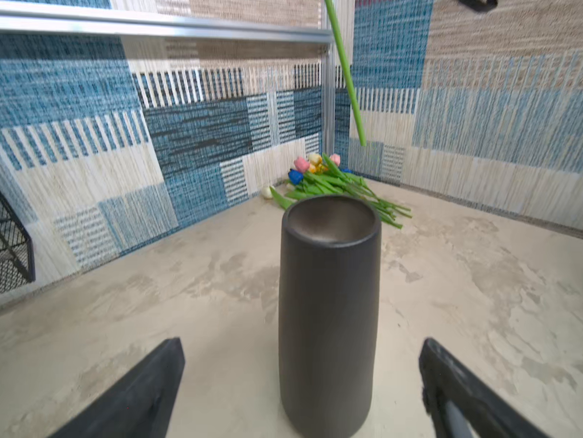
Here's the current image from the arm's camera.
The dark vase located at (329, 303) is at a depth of 6.5 in.
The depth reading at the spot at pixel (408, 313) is 14.1 in.
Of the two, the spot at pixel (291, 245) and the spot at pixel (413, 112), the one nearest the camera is the spot at pixel (291, 245).
